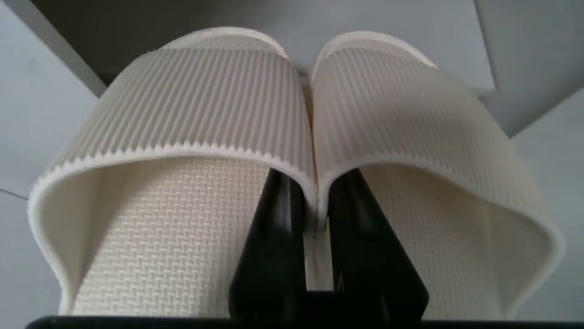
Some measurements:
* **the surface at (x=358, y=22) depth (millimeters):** 250
